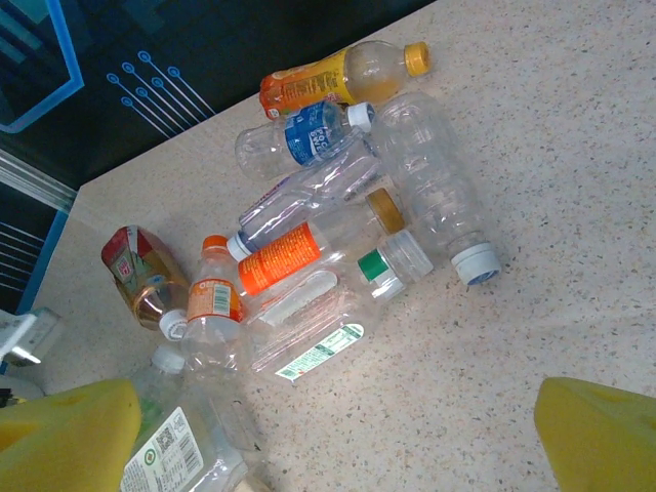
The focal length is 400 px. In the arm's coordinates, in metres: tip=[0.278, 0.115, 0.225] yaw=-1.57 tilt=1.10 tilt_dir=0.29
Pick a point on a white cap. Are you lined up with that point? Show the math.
White cap: at (477, 263)
Going straight down, the gripper lands at: (504, 463)
Offset right in the picture ≈ 0.014 m (as if seen from straight overhead; perspective puts the point's pixel left of the landing spot)
Offset up in the picture ≈ 0.125 m
Picture right, in the arm's axes = (cos(yaw), sin(yaw)) = (cos(-1.57), sin(-1.57)) = (0.001, -1.000)
Picture up, in the arm's axes = (-sin(yaw), cos(yaw)) = (1.000, 0.001)
Move = offset right · picture right + offset up · picture up = 0.014 · (0.001, -1.000) + 0.125 · (1.000, 0.001) = (0.125, -0.014) m
Target = tip + move = (0.278, 0.115) + (0.125, -0.014) = (0.403, 0.101) m
Length of the move = √(0.125² + (-0.014)²) = 0.126 m
Lined up (within 0.02 m)? 0.126 ≥ 0.02, so no
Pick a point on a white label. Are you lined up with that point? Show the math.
White label: at (350, 333)
Going straight down, the gripper lands at: (504, 463)
Offset right in the picture ≈ -0.090 m
Offset up in the picture ≈ 0.093 m
Picture right, in the arm's axes = (cos(yaw), sin(yaw)) = (cos(-1.57), sin(-1.57)) = (0.001, -1.000)
Picture up, in the arm's axes = (-sin(yaw), cos(yaw)) = (1.000, 0.001)
Move = offset right · picture right + offset up · picture up = -0.090 · (0.001, -1.000) + 0.093 · (1.000, 0.001) = (0.093, 0.090) m
Target = tip + move = (0.278, 0.115) + (0.093, 0.090) = (0.371, 0.205) m
Length of the move = √(0.093² + 0.090²) = 0.129 m
Lined up (within 0.02 m)? 0.129 ≥ 0.02, so no
